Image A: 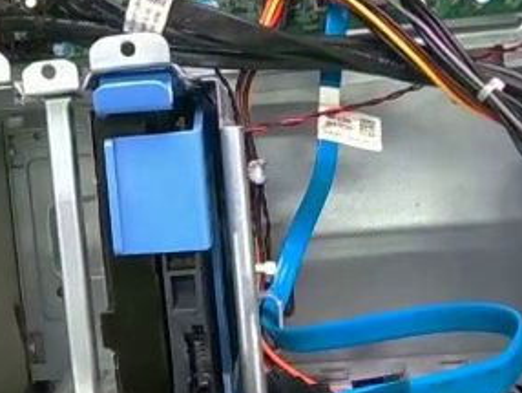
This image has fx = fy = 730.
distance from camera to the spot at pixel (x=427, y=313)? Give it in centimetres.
In this image, the depth of the spot at pixel (x=427, y=313) is roughly 20.2 cm.
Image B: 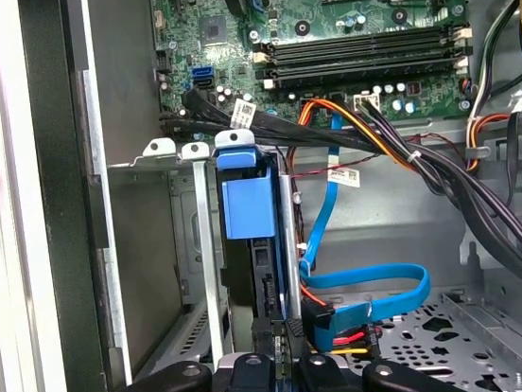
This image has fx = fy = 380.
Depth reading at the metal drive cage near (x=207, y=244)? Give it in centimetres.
The camera is separated from the metal drive cage near (x=207, y=244) by 17.2 cm.
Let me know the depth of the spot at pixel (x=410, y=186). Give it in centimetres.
In this image, the depth of the spot at pixel (x=410, y=186) is roughly 31.5 cm.
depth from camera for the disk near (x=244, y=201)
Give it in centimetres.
The range from the camera to the disk near (x=244, y=201) is 16.6 cm.
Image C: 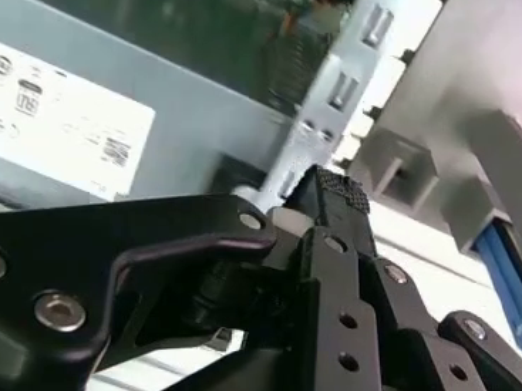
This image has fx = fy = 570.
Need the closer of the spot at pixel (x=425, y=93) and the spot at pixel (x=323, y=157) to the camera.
Comparing the spot at pixel (x=425, y=93) and the spot at pixel (x=323, y=157), the smaller distance from the camera belongs to the spot at pixel (x=323, y=157).
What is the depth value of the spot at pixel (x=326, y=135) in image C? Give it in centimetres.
The spot at pixel (x=326, y=135) in image C is at a depth of 18.6 cm.
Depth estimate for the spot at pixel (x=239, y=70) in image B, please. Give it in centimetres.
The camera is separated from the spot at pixel (x=239, y=70) in image B by 29.9 cm.
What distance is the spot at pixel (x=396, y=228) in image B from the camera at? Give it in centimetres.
In camera coordinates, the spot at pixel (x=396, y=228) in image B has a depth of 31.9 cm.
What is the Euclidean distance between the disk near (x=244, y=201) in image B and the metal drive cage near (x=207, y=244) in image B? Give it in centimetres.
Taking depth into account, the disk near (x=244, y=201) in image B and the metal drive cage near (x=207, y=244) in image B are 2.7 cm apart.
